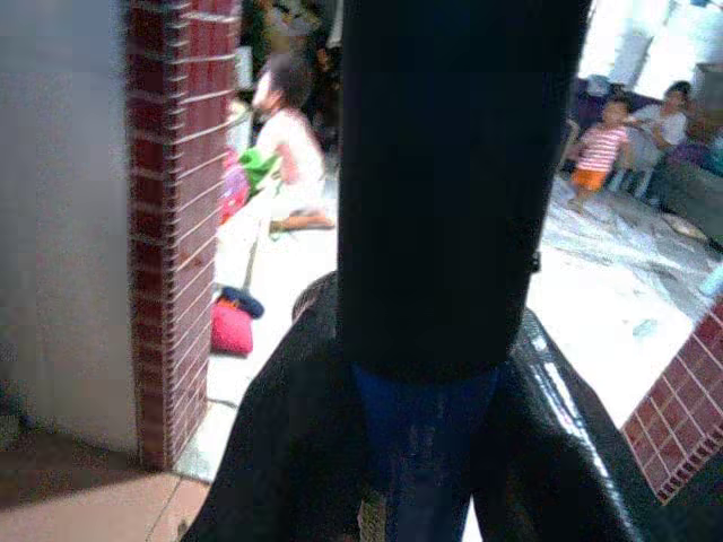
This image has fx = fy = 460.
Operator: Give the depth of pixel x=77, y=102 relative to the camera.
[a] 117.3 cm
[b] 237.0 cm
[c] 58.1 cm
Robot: c
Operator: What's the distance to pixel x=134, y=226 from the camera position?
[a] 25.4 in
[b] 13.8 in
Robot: a
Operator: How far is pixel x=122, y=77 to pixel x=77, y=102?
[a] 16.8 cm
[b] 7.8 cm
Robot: b
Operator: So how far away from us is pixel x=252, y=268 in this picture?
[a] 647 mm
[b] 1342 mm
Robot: b
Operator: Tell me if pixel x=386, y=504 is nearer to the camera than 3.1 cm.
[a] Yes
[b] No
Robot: b
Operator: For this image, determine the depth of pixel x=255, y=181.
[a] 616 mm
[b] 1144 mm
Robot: b
